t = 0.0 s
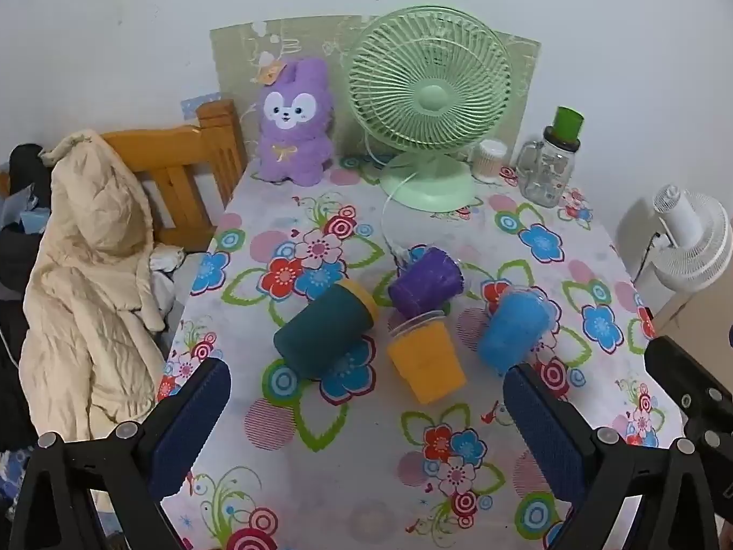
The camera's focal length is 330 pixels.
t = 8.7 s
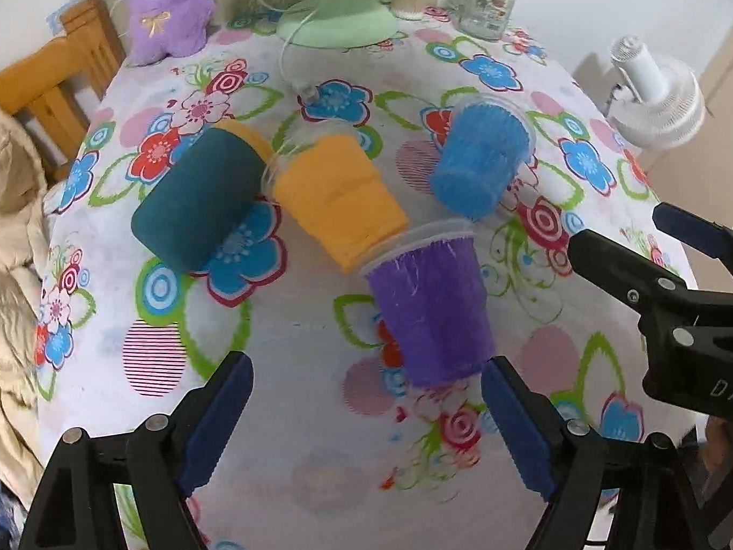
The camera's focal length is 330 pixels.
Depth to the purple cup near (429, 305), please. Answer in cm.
16.2 cm
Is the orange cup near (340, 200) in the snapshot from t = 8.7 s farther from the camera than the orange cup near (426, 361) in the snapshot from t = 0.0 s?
Nope
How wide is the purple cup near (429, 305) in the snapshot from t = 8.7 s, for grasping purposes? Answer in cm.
5.6 cm
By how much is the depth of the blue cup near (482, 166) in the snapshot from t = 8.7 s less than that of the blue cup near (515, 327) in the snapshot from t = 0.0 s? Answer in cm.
11.3 cm
